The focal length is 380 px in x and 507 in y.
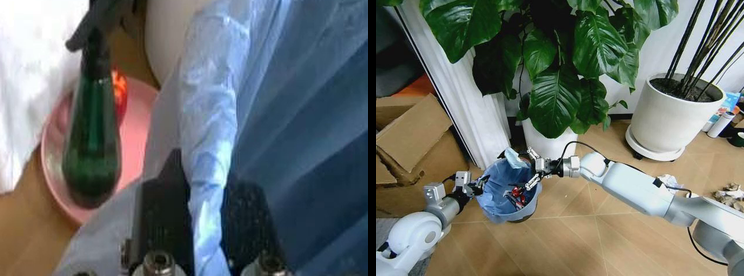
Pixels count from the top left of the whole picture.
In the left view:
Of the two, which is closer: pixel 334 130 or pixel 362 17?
pixel 362 17

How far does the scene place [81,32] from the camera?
374mm

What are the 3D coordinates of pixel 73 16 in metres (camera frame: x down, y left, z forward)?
(-0.122, 0.148, 0.509)

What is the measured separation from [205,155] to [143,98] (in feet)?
1.692

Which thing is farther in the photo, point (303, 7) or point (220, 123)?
point (303, 7)

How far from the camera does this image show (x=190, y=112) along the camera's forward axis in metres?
0.109

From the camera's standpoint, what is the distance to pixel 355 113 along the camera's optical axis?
20.0 centimetres

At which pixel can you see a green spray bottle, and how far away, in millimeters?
(91, 125), 443 millimeters

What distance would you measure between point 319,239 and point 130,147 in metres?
0.374

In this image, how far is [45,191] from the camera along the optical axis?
0.513 metres

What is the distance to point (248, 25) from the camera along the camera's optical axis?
0.405 ft

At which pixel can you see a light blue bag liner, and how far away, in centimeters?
[353, 125], 20.2 centimeters

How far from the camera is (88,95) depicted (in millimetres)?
423

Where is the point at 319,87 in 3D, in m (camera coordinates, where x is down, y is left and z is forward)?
(-0.018, -0.064, 0.187)

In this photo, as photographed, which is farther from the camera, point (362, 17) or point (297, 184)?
point (297, 184)

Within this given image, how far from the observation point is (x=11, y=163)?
18.64 inches

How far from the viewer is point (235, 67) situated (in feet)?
0.382

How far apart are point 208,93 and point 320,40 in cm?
8.8

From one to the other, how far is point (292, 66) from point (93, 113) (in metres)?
0.300
